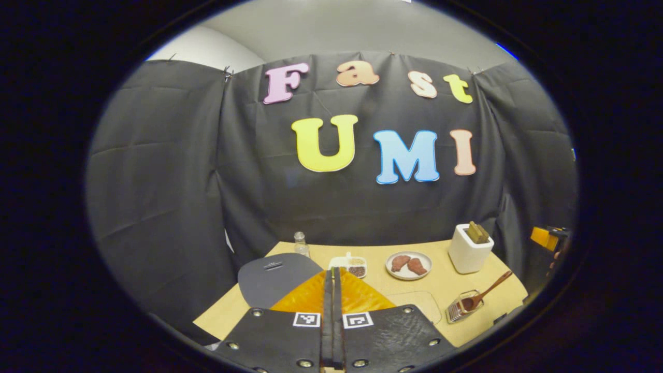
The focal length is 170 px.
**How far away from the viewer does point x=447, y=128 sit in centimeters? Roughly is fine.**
74 cm.

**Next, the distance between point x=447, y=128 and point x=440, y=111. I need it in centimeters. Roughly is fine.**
13 cm.

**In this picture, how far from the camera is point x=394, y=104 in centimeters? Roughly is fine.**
76 cm.

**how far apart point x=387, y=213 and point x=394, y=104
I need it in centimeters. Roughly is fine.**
69 cm.

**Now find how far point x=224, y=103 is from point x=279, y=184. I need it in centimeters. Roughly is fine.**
81 cm.

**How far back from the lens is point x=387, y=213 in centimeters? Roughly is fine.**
86 cm.

